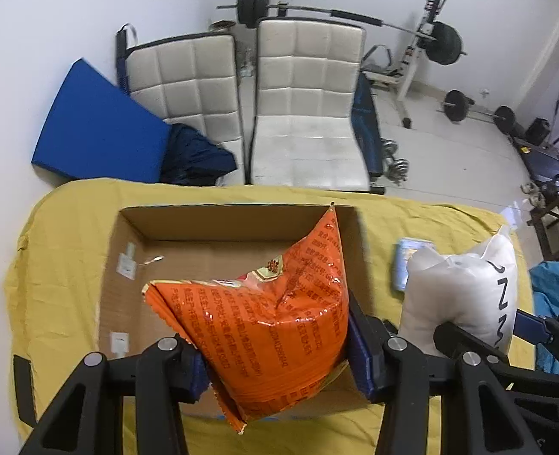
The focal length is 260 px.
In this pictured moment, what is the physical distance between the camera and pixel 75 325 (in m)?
0.313

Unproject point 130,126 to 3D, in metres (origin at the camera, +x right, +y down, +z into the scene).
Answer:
(-0.413, -0.278, 0.612)

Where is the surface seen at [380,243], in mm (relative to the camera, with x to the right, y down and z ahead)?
(169, 27, 420)

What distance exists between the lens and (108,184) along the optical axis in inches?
17.48

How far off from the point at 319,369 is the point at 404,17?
83.94 inches

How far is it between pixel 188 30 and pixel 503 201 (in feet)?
7.638

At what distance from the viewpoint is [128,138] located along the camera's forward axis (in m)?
0.609

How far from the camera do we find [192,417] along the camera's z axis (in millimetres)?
284

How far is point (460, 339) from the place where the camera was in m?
0.113

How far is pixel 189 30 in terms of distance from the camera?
103.4cm

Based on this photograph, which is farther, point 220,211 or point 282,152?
point 282,152

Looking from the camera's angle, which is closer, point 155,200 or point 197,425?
point 197,425

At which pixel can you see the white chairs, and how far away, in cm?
(304,105), 95.1 cm

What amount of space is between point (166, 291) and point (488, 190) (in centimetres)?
210.8

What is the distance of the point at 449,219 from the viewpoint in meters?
0.459

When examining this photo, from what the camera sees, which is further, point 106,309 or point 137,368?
point 106,309

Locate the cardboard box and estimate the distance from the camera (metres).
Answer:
(236, 220), 0.346 metres

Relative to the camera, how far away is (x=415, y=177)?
4.712 feet

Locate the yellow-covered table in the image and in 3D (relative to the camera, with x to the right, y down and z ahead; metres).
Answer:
[65,276], at (-0.370, 0.087, 0.341)

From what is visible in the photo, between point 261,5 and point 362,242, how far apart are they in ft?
4.858
